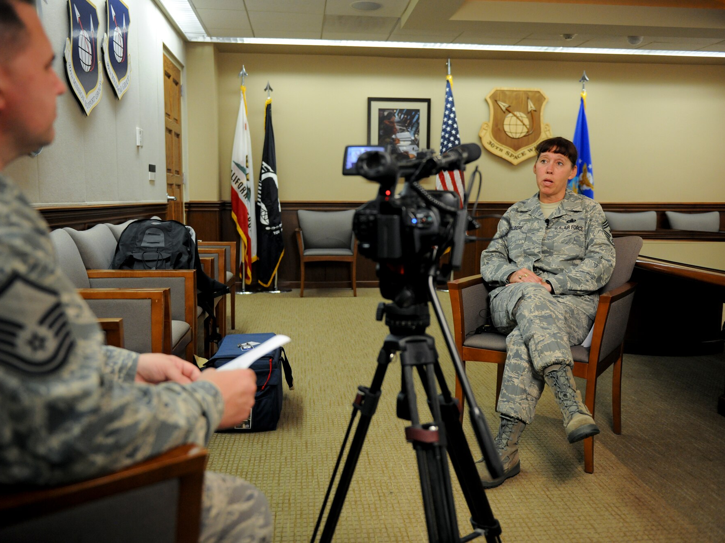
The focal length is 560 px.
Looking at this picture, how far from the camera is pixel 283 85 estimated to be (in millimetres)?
5965

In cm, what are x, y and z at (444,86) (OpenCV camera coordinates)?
(90, -202, 608)

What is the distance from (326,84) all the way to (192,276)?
4005mm

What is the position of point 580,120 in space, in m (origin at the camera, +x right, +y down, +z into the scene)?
(2.31, -1.61, 5.91)

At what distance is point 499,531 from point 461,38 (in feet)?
16.7

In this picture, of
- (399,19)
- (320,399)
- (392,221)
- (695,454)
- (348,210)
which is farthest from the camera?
(348,210)

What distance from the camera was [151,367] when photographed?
1.07 m

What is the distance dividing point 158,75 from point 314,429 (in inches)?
132

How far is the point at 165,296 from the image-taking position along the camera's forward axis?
2147 mm

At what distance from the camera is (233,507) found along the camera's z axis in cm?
91

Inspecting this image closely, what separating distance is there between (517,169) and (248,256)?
315 cm

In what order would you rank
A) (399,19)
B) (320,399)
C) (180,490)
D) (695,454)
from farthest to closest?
(399,19)
(320,399)
(695,454)
(180,490)

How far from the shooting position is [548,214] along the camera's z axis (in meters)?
2.53

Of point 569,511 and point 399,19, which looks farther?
point 399,19

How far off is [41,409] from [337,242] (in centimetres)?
531

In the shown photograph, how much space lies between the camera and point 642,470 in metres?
2.07

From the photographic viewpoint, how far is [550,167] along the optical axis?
2.51 metres

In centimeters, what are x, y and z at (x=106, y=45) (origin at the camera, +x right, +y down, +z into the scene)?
(-149, -131, 321)

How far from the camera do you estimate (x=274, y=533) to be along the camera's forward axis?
1.64 metres

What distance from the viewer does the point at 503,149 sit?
620 centimetres

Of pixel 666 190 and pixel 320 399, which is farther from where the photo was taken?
pixel 666 190

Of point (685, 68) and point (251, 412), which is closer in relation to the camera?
point (251, 412)

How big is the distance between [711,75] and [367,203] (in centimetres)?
704
